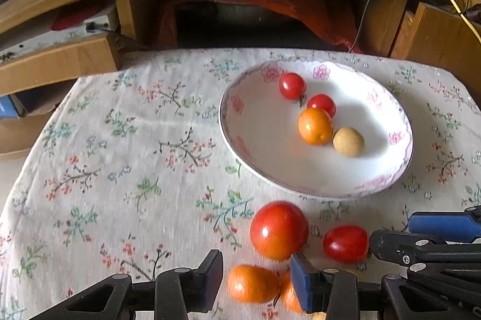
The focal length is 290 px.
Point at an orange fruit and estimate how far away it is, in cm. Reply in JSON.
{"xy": [252, 284], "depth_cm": 17.6}
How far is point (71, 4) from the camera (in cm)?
32.3
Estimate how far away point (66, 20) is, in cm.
30.3
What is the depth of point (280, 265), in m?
0.213
